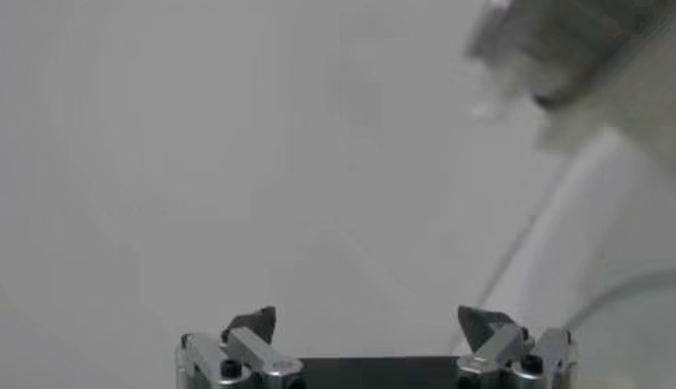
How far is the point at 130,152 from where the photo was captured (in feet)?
2.220

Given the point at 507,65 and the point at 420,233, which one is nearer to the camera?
the point at 507,65

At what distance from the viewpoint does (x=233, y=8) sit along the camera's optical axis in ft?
2.121

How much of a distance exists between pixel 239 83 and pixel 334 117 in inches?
5.71

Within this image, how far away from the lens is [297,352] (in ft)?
2.267

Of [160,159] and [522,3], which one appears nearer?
[522,3]

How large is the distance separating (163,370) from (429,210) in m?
0.482

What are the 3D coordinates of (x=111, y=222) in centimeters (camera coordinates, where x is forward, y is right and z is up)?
(68.7, -34.4, -4.3)

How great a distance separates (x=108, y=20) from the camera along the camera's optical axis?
0.662 m

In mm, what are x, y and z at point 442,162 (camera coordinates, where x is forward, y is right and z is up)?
(650, 149, 46)

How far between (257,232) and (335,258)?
0.406 feet

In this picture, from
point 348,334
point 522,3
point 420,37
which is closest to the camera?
point 522,3

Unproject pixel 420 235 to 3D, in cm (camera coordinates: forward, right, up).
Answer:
(66.2, 12.0, -6.0)

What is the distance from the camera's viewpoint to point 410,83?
0.644 metres

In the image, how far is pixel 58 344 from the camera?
705 mm

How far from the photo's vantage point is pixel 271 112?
658 mm

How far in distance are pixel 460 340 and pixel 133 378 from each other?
1.683ft

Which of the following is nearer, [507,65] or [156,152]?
[507,65]

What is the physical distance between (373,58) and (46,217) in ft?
1.788

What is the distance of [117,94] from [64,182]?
15.8 cm

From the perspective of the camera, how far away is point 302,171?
2.185ft

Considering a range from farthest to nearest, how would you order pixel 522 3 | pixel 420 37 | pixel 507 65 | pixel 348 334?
1. pixel 348 334
2. pixel 420 37
3. pixel 507 65
4. pixel 522 3

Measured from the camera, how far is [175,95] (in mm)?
666
